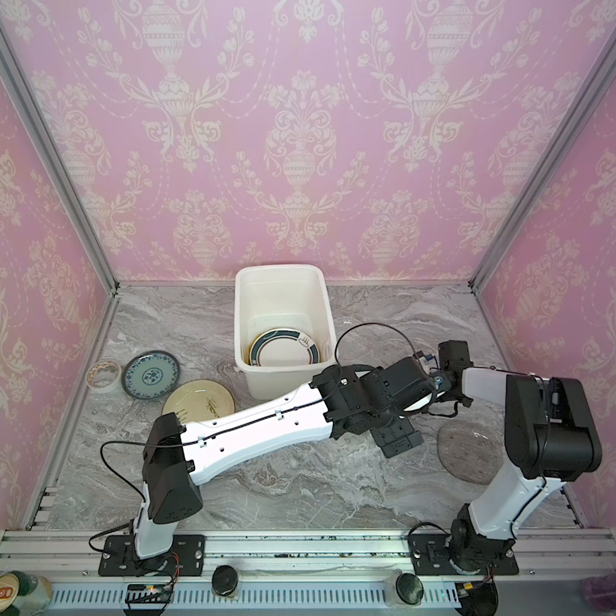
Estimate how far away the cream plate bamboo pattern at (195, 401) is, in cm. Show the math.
Physical span ≈ 17.7 cm
Edges: (160, 410), (230, 392)
Apparent span = √((230 − 160)² + (410 − 392)²) = 72 px
Focal length ≈ 380 px
Depth = focal length × physical span / apparent span = 380 × 17.7 / 72 = 93.4 cm
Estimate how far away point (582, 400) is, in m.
0.52
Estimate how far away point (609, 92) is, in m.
0.79
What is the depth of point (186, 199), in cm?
103.8
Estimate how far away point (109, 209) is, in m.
1.06
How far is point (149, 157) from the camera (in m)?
0.94
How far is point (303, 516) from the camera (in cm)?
80.4
